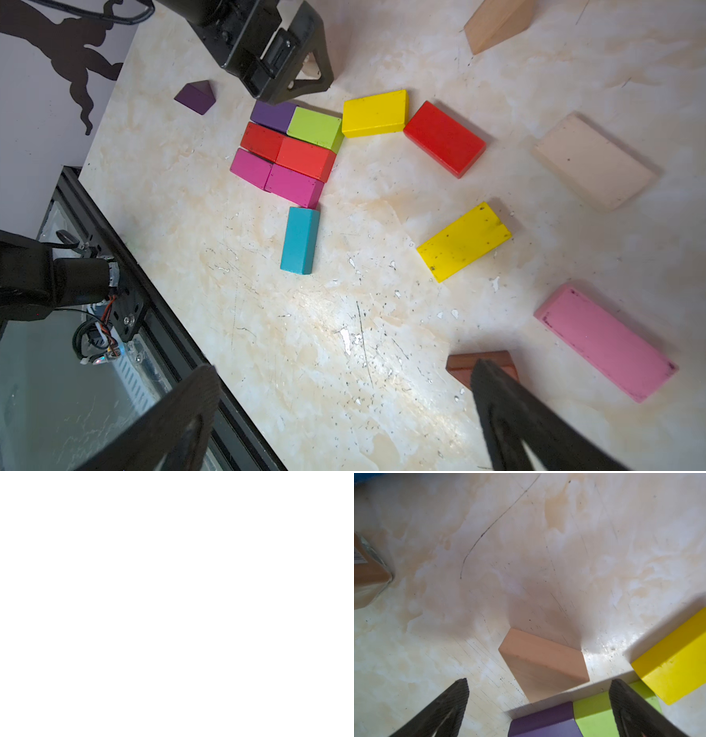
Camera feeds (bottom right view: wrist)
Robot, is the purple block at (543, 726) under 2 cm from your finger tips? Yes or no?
No.
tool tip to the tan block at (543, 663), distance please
The tan block at (543, 663) lies roughly 0.7 in from the fingertips.
